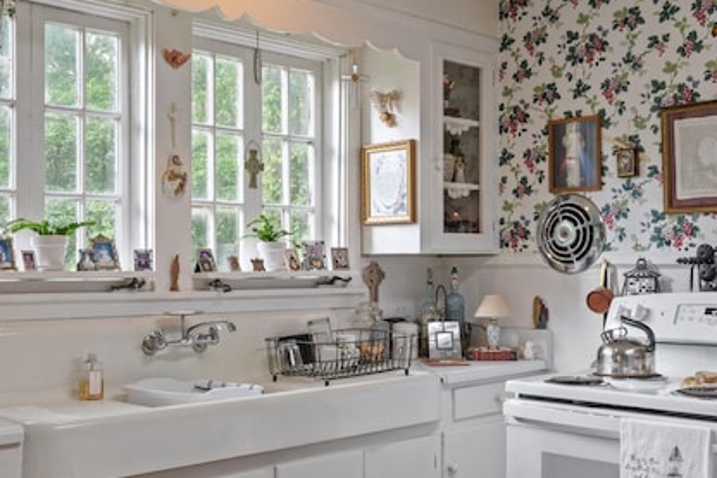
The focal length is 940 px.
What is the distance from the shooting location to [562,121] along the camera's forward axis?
4.03 metres

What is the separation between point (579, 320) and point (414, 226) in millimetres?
797

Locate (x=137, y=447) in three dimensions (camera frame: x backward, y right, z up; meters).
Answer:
(-2.49, -0.59, -0.55)

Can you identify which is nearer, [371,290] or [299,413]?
[299,413]

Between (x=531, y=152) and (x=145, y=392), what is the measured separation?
2.10 m

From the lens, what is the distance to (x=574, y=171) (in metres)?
3.98

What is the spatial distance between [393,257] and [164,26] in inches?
56.5

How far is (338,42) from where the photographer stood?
354cm

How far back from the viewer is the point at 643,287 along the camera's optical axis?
12.1ft

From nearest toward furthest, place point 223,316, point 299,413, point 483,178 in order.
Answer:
point 299,413
point 223,316
point 483,178

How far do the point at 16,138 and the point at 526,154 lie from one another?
2154 mm

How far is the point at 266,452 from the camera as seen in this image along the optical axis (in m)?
2.86

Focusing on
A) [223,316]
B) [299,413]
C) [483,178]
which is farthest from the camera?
[483,178]

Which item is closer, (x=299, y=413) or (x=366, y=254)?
(x=299, y=413)

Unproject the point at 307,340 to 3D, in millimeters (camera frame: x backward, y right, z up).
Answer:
(-3629, -196, -392)

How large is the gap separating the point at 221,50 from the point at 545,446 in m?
1.91

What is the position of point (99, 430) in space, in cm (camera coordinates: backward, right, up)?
(-240, -67, -49)

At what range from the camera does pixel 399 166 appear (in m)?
3.95

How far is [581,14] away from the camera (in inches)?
157

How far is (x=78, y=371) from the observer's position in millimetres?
3010

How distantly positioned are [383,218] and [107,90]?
126 cm

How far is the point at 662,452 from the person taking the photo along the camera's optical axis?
110 inches
